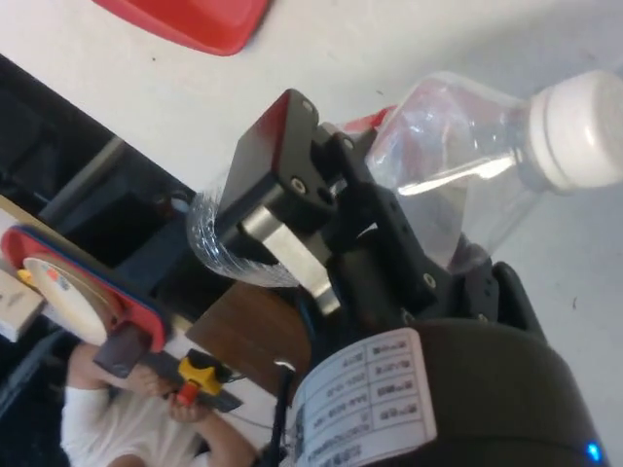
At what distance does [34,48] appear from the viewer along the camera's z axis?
577 millimetres

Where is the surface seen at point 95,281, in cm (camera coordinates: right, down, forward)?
(-42.7, 7.4, 116.9)

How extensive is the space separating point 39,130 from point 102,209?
0.242 m

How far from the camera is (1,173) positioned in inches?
62.62

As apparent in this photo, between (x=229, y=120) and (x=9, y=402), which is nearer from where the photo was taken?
(x=229, y=120)

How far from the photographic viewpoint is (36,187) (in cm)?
164.6

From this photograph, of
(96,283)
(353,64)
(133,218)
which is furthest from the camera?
(133,218)

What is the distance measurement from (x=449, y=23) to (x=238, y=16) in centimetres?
15.2

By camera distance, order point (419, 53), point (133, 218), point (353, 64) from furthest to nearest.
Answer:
point (133, 218)
point (353, 64)
point (419, 53)

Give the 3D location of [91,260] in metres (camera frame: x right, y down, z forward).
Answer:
(-0.441, 0.032, 1.181)

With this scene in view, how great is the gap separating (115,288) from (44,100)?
22.43 inches

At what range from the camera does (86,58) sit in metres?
0.552

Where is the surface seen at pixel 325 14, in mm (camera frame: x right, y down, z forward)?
(8, -151, 391)

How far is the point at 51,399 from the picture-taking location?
5.705ft

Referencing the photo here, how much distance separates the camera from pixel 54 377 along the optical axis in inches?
68.27

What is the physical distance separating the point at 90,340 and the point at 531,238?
1137 millimetres

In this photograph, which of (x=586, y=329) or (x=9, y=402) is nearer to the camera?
(x=586, y=329)

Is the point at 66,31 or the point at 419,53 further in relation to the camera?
the point at 66,31

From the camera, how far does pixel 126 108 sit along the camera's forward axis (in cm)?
58.6

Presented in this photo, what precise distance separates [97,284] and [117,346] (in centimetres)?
16.4

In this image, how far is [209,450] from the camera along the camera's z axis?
1836 millimetres

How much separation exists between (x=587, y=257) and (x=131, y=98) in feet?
1.394

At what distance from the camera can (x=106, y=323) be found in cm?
120.8
